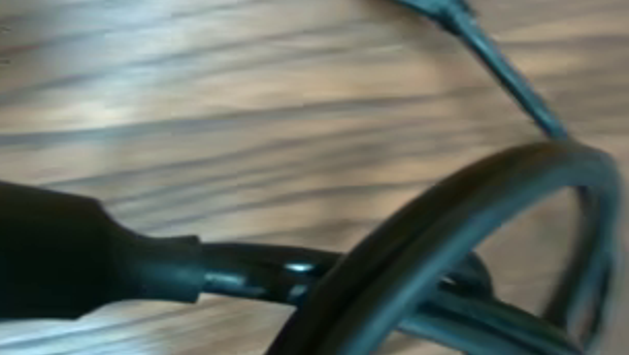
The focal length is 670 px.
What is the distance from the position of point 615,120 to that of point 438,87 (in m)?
0.063

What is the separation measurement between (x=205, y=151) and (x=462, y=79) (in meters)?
0.070

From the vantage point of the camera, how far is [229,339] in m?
0.168

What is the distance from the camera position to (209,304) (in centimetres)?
16.3

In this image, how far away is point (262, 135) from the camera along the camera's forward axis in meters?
0.159

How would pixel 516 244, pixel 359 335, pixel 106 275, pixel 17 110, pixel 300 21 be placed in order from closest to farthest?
pixel 359 335 < pixel 106 275 < pixel 17 110 < pixel 300 21 < pixel 516 244

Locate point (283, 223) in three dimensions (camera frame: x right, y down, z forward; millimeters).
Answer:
(-8, 12, 167)

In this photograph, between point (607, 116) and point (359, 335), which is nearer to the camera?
point (359, 335)

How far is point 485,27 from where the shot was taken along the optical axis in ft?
0.586

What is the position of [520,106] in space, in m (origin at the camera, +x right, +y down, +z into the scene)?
(0.055, -0.019, 0.190)

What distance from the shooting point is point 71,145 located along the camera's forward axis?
0.140 m

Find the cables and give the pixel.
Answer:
(361,277)

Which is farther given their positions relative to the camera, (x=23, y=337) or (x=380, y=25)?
(x=380, y=25)

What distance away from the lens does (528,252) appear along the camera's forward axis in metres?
0.205

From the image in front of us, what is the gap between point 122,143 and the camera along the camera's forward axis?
0.144m

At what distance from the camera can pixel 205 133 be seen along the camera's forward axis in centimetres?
15.2

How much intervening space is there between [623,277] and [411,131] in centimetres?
10.0

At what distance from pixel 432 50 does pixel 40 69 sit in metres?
0.094
